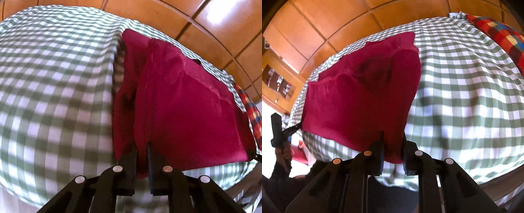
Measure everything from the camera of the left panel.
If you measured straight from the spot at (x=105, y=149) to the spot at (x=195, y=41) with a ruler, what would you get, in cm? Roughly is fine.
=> Approximately 66 centimeters
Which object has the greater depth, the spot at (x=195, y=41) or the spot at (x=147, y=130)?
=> The spot at (x=195, y=41)
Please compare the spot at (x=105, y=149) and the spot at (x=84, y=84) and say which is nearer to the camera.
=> The spot at (x=105, y=149)
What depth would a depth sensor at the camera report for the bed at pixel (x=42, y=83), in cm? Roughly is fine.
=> Approximately 14 centimeters
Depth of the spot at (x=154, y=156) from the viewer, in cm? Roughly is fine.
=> Approximately 9 centimeters
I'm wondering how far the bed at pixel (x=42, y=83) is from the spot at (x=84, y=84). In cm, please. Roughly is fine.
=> Approximately 7 centimeters
